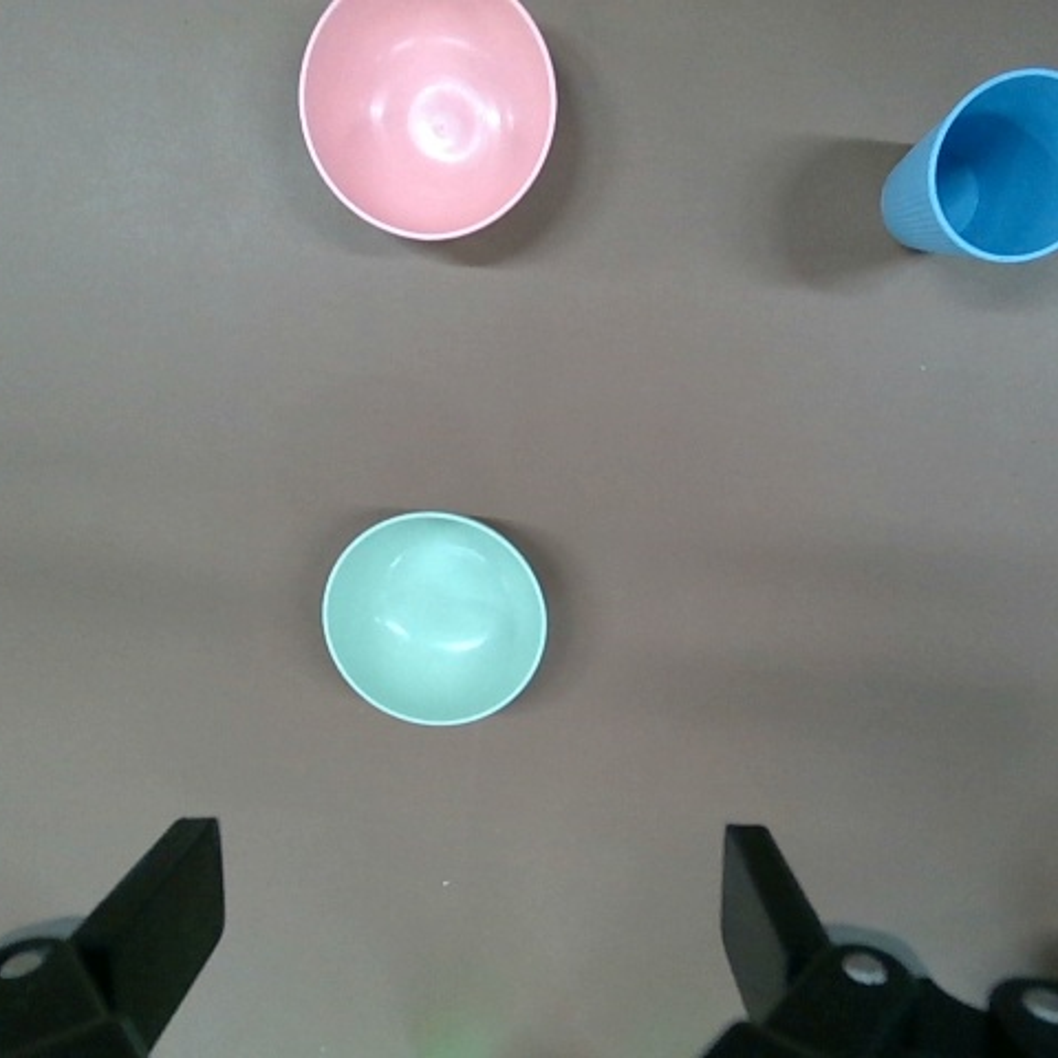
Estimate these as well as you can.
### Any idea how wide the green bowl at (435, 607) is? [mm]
Approximately 140 millimeters.

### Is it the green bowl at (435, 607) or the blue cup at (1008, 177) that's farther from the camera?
The green bowl.

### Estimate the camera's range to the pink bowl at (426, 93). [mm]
Approximately 486 millimeters.

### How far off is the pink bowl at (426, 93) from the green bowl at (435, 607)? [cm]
Approximately 31 centimeters.

